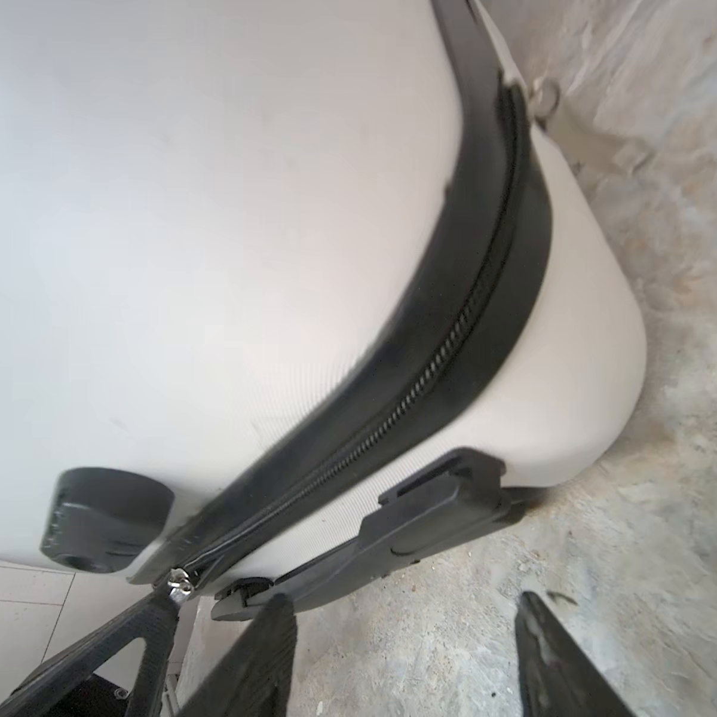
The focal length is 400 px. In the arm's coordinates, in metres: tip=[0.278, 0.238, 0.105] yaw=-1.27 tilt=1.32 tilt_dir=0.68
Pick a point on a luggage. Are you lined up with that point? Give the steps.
Luggage: at (269, 309)
Spot straight below the gripper: (616, 646)
Error right in the image ~ 0.030 m, after correcting for the viewing angle (in raw pixels, the point is left of the landing spot)
Error up in the image ~ 0.041 m
Image right, in the arm's axes = (cos(yaw), sin(yaw)) = (cos(-1.27), sin(-1.27)) = (0.296, -0.955)
Image up, in the arm's axes = (-sin(yaw), cos(yaw)) = (0.955, 0.296)
Move = error right * image right + error up * image up = 0.030 * (0.296, -0.955) + 0.041 * (0.955, 0.296) = (0.048, -0.017) m
New position = tip + move = (0.278, 0.238) + (0.048, -0.017) = (0.326, 0.221) m
Distance to move = sqrt(0.048**2 + (-0.017)**2) = 0.051 m
Lined up (within 0.02 m)? 0.051 >= 0.02, so no
